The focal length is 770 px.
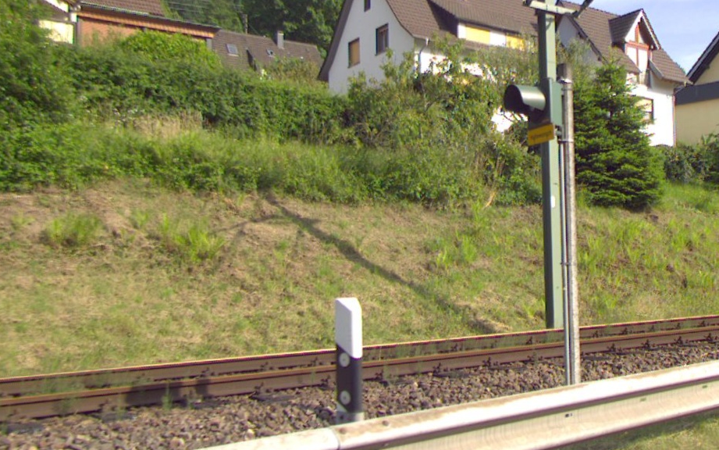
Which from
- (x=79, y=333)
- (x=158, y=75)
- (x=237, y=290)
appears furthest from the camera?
(x=158, y=75)

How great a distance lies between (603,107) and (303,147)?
31.1 ft

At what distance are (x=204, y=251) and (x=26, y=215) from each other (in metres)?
2.97

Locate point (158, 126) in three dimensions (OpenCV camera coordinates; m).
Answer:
(-4.27, -2.02, 17.26)

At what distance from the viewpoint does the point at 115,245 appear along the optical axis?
14.0 meters

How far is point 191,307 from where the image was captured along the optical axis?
13.0 metres

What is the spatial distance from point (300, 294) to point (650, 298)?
8822 mm

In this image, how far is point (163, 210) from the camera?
50.3 ft

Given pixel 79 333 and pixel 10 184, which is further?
pixel 10 184

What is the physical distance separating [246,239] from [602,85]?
1333 centimetres

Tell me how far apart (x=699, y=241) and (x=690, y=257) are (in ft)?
4.26

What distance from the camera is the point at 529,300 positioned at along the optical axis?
52.6ft

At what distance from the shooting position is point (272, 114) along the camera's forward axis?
20351mm

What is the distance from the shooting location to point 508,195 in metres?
20.2

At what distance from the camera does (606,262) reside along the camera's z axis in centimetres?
1905

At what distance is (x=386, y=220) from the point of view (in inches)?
697

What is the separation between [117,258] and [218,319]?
2316 mm

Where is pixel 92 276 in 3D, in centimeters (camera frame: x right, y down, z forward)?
(-427, 81, 1312)

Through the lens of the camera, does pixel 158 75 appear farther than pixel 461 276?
Yes

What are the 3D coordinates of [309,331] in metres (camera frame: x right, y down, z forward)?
(-0.80, 1.71, 13.01)

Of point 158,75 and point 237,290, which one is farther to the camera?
point 158,75

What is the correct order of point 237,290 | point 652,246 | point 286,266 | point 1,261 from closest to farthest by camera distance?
point 1,261
point 237,290
point 286,266
point 652,246

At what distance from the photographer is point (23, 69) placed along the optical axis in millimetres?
16038
